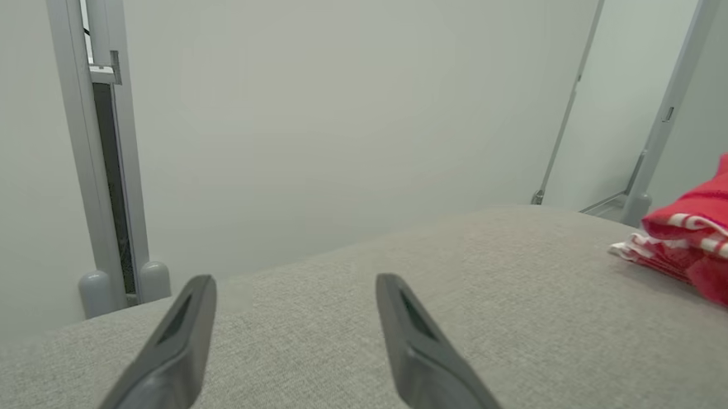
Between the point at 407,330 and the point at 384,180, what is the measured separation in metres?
0.707

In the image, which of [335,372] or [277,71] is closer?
[335,372]

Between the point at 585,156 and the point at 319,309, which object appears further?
the point at 585,156

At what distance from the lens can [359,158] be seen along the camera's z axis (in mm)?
727

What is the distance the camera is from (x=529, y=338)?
261 millimetres

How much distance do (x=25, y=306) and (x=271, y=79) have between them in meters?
0.438

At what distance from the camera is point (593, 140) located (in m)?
1.235

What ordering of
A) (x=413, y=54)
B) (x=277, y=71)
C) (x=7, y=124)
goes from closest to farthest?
1. (x=7, y=124)
2. (x=277, y=71)
3. (x=413, y=54)

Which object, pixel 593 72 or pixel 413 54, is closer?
pixel 413 54

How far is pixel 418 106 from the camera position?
0.786 metres

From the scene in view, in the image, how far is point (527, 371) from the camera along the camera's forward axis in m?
0.227

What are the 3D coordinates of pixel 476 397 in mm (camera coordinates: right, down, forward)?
(20, 33, 69)

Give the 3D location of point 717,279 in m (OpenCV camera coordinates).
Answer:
(0.270, 0.058, 0.330)

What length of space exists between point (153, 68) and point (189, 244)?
0.780ft

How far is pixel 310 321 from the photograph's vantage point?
9.86 inches

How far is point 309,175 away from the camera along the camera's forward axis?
2.175ft

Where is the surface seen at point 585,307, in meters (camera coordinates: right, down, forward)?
(0.164, 0.077, 0.312)

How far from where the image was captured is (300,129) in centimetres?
62.3

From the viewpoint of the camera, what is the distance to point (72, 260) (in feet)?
1.504

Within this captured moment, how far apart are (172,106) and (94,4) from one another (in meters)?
0.129

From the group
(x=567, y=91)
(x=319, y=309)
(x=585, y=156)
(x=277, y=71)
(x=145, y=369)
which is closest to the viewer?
(x=145, y=369)

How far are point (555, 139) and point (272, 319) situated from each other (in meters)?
1.093

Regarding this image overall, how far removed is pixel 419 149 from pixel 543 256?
0.455 m
